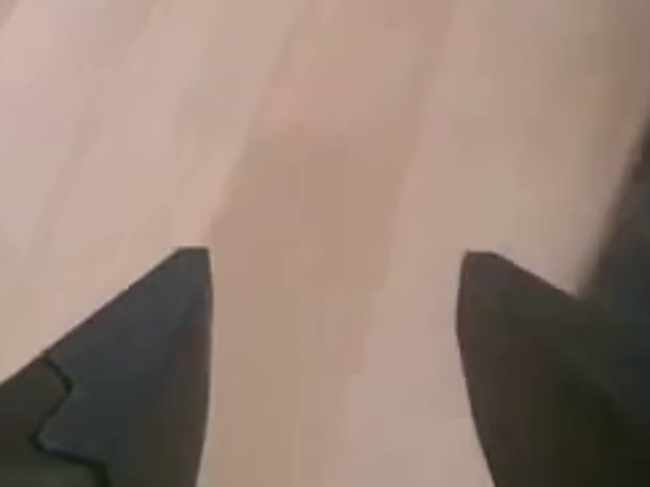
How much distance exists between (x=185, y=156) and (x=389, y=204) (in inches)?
2.33

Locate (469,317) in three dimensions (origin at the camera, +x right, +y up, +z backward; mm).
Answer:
(16, -8, -103)

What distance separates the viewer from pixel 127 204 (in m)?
0.236

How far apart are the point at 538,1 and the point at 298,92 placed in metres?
0.081

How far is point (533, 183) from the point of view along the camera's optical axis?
0.772 feet

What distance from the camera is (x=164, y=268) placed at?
0.098m

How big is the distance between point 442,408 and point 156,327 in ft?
0.449

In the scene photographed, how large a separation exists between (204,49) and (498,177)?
0.318 ft

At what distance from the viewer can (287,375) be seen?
21.2cm

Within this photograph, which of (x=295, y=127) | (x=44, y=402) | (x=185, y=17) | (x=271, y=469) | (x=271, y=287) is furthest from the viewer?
(x=185, y=17)

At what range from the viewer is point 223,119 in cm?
24.9

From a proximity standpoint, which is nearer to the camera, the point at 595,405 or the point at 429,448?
the point at 595,405

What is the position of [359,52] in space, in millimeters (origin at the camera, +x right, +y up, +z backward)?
(10, 58, -259)

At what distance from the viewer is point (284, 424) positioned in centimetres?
20.7

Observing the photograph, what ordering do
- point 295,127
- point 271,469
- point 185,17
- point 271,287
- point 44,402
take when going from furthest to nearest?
point 185,17 > point 295,127 > point 271,287 > point 271,469 > point 44,402

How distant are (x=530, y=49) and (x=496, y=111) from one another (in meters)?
0.025

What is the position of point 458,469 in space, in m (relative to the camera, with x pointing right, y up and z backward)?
(0.029, -0.050, -0.201)

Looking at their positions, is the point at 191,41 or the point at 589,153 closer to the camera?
the point at 589,153

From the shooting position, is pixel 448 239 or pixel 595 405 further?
pixel 448 239

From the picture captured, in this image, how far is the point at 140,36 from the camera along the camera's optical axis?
0.265m

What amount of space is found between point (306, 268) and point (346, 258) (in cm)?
1.1

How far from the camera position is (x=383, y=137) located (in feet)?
0.799

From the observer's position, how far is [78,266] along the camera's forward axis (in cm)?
22.7
